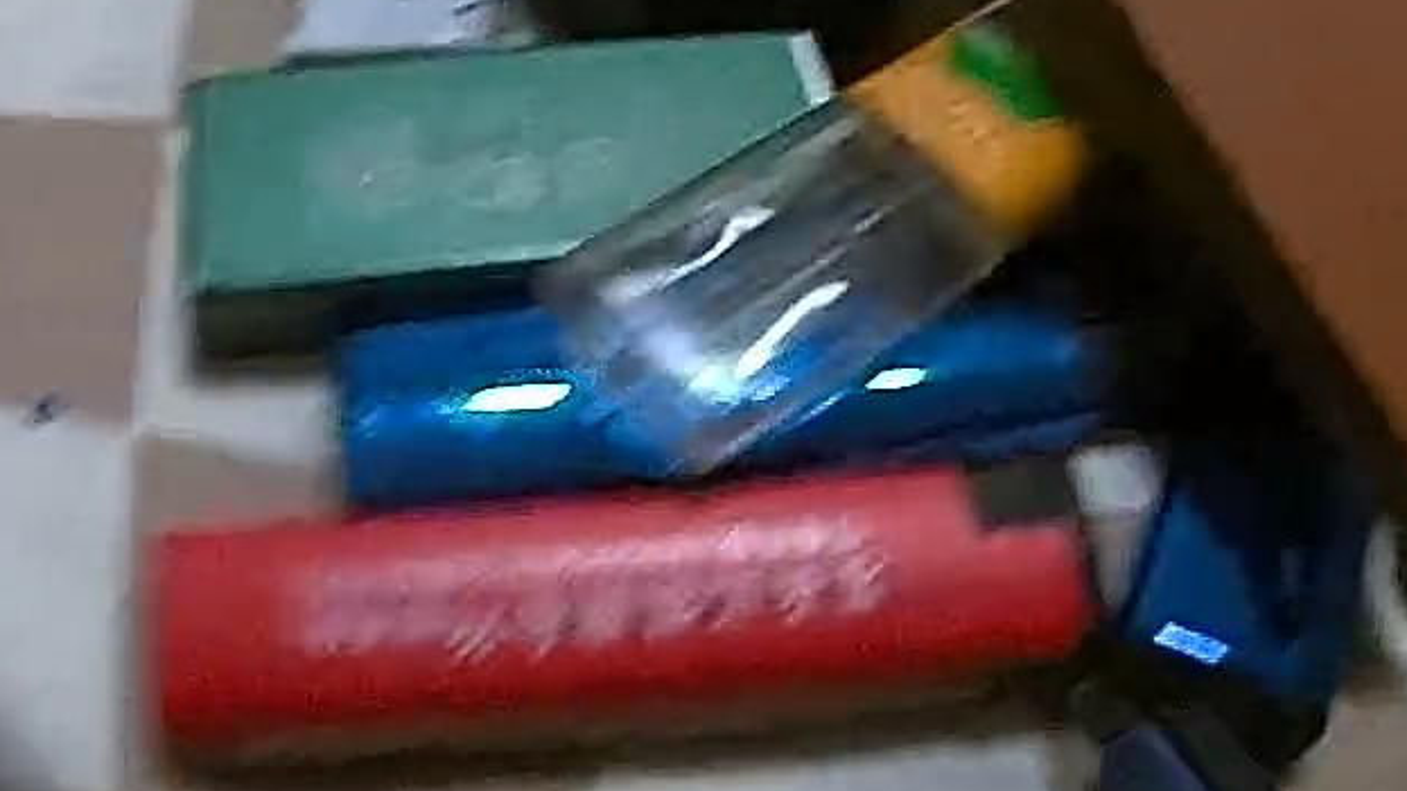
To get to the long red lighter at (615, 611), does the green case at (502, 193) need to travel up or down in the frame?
down
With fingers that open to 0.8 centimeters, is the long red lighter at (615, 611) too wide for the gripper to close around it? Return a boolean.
true
